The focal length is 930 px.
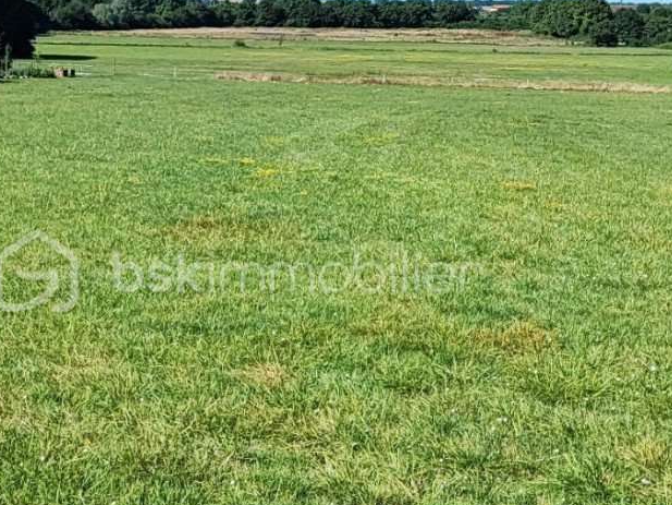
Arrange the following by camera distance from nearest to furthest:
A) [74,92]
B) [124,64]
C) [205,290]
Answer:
[205,290] → [74,92] → [124,64]

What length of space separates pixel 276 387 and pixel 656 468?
2.15 metres

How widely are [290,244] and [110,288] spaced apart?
2.57 metres

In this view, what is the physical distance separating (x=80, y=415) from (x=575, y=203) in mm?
9605

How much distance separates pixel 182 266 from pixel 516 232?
4.25 m

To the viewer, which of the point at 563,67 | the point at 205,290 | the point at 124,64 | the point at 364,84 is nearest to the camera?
the point at 205,290

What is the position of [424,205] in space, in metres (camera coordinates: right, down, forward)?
(1.17, -0.63, 12.66)

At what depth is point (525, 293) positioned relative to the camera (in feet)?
27.3

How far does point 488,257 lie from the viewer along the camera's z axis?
31.7ft

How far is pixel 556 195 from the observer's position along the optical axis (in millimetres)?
13888

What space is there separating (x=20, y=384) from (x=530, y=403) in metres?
3.06

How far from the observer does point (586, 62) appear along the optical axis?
82729mm

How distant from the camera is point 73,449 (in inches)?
181

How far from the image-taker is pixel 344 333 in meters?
6.88

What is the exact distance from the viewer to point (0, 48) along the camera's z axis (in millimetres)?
61670

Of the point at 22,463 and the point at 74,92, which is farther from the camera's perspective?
the point at 74,92

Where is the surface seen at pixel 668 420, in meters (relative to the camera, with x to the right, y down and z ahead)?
(1.88, 0.96, 5.50)

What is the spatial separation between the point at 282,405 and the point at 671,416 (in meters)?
2.24

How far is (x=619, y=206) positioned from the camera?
43.2 ft

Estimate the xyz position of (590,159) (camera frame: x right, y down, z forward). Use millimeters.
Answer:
(4876, -1779, 18563)

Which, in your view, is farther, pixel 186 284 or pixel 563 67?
pixel 563 67

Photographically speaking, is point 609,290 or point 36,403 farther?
point 609,290

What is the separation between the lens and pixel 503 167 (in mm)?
17024
